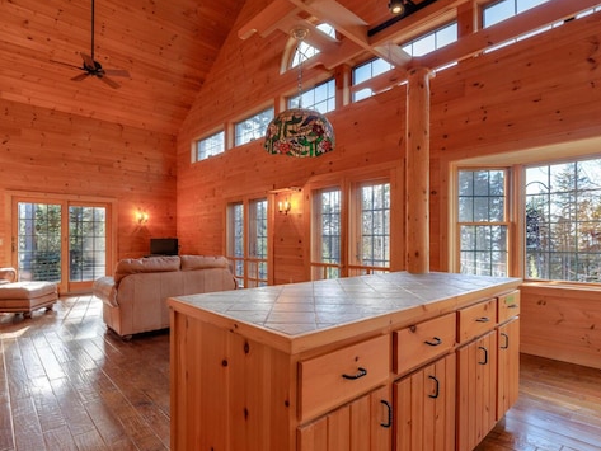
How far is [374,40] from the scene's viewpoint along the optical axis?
252 cm

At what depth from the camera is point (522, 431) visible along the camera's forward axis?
2098 millimetres

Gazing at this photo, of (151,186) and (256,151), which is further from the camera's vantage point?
(151,186)

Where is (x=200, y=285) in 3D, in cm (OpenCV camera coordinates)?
(-127, 76, 432)

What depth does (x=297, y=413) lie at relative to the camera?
919mm

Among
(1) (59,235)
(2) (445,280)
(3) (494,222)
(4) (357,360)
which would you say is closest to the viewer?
(4) (357,360)

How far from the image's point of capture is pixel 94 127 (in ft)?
24.7

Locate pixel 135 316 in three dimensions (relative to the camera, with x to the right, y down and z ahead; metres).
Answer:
(-1.87, 1.04, 3.82)

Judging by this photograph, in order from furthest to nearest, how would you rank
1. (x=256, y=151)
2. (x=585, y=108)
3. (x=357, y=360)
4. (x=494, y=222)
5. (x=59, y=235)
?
(x=59, y=235), (x=256, y=151), (x=494, y=222), (x=585, y=108), (x=357, y=360)

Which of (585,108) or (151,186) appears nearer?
(585,108)

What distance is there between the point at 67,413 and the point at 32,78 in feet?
22.1

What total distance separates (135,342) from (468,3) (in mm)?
5046

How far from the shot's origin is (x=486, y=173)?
3.79m

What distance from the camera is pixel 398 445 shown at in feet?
4.08

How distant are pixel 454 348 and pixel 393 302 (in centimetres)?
45

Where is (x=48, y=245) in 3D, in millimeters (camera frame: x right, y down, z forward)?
(-5268, 436, 7127)

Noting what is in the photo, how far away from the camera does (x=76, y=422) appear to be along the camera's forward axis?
2114 mm

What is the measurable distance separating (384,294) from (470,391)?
67cm

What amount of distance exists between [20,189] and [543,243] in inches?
341

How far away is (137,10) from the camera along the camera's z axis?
5.95 m

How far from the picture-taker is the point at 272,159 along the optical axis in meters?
5.73

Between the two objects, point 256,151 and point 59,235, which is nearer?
point 256,151

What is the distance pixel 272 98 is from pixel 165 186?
405cm
